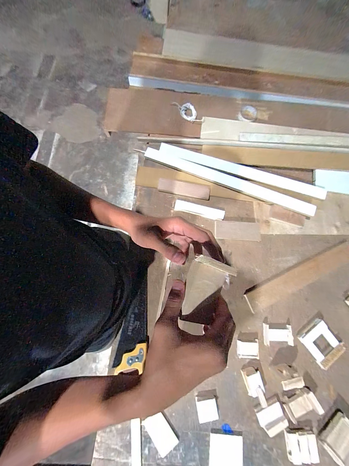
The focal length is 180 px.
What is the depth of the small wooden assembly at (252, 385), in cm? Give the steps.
Endpoints: (249, 366), (262, 408)
True size ~ 13.8 cm
Size in the image = sqrt((262 - 249)**2 + (408 - 366)**2) = 44 px
Depth = focal length * true size / size in the image = 180 * 13.8 / 44 = 56.5 cm
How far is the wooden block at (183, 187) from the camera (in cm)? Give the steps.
Endpoints: (157, 184), (209, 194)
True size ~ 22.4 cm
Size in the image = sqrt((209 - 157)**2 + (194 - 184)**2) = 53 px
Depth = focal length * true size / size in the image = 180 * 22.4 / 53 = 76.1 cm
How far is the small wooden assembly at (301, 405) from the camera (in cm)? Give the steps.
Endpoints: (287, 413), (317, 399)
True size ~ 10.4 cm
Size in the image = sqrt((317 - 287)**2 + (413 - 399)**2) = 33 px
Depth = focal length * true size / size in the image = 180 * 10.4 / 33 = 56.7 cm
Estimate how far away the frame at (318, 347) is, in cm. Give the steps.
Endpoints: (305, 325), (336, 360)
True size ~ 16.2 cm
Size in the image = sqrt((336 - 305)**2 + (360 - 325)**2) = 47 px
Depth = focal length * true size / size in the image = 180 * 16.2 / 47 = 62.0 cm
